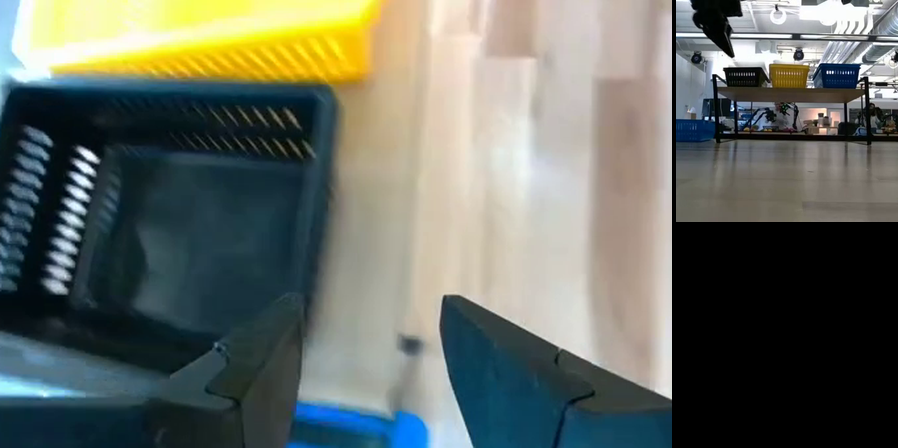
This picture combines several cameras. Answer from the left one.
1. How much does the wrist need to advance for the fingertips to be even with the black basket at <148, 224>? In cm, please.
around 12.6cm
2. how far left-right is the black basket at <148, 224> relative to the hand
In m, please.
left: 0.117m
